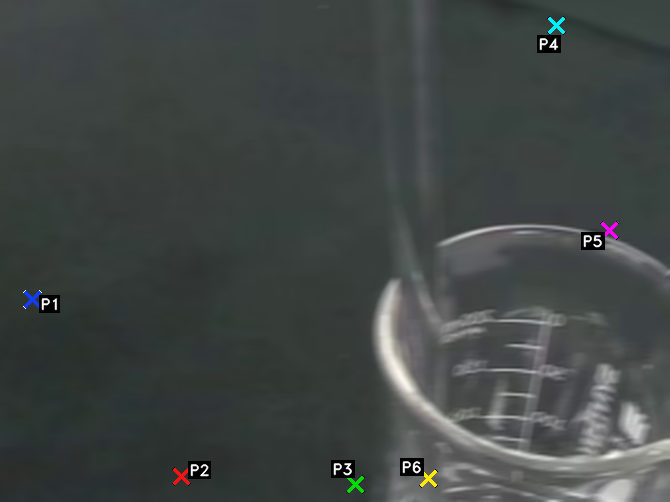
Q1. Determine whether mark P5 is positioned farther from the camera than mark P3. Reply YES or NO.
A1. YES

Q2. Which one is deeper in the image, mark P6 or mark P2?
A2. mark P2

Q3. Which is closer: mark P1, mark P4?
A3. mark P1

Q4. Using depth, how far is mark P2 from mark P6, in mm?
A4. 103

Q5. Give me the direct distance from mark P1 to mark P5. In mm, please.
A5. 190

